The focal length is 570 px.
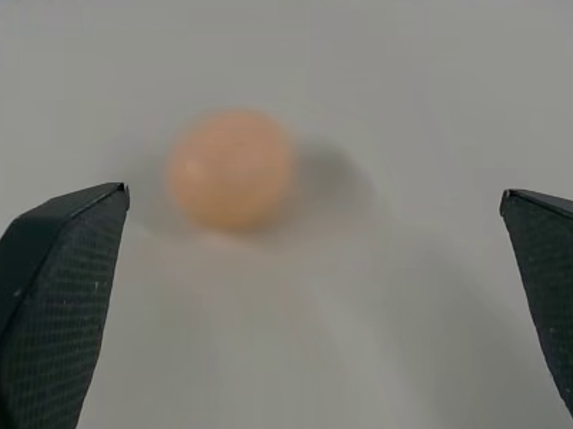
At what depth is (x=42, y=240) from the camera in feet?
0.233

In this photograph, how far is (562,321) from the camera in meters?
0.085

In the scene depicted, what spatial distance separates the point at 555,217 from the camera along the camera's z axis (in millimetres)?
87

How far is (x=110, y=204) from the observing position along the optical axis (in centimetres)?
9.3

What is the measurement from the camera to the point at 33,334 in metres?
0.064

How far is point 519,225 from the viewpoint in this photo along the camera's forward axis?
9.9 cm

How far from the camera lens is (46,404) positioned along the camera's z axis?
0.223 feet

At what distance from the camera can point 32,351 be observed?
0.064 m

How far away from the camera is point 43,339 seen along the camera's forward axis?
0.067 m
